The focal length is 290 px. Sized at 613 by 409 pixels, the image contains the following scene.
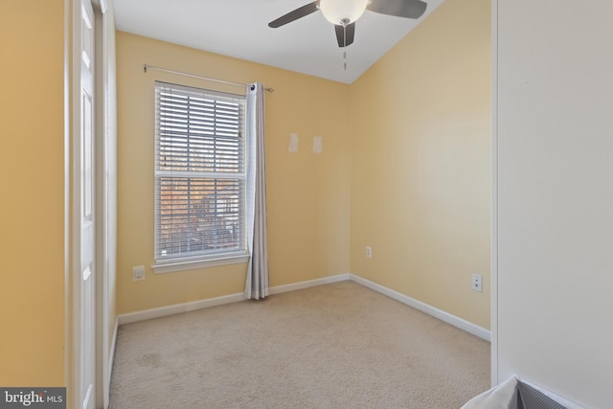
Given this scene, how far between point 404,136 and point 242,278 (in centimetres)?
221

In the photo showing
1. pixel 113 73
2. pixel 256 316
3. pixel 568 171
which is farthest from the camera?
pixel 256 316

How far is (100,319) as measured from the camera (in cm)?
147

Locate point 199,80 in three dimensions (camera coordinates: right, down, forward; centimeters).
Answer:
(-101, -117, 278)

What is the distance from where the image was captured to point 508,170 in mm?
892

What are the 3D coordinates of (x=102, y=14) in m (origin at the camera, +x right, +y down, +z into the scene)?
(-1.01, -0.94, 1.45)

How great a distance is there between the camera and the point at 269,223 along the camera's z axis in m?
3.18

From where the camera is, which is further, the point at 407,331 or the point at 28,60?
the point at 407,331

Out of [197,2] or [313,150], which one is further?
[313,150]

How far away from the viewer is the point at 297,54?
301 cm

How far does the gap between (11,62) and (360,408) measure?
1918mm

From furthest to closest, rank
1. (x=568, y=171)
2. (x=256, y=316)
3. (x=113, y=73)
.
(x=256, y=316) > (x=113, y=73) > (x=568, y=171)

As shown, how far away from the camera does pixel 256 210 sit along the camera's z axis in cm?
295

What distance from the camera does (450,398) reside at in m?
1.59

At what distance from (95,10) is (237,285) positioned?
240 cm

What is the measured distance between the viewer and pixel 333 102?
11.8 ft

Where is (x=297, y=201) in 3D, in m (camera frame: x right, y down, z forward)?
(-0.10, -0.03, 3.35)

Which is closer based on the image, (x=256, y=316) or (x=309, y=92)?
(x=256, y=316)

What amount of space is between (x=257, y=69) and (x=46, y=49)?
2.50m

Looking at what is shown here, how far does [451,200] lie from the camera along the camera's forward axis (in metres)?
2.55

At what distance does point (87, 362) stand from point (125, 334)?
3.81ft

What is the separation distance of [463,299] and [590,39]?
2180mm

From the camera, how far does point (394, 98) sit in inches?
122
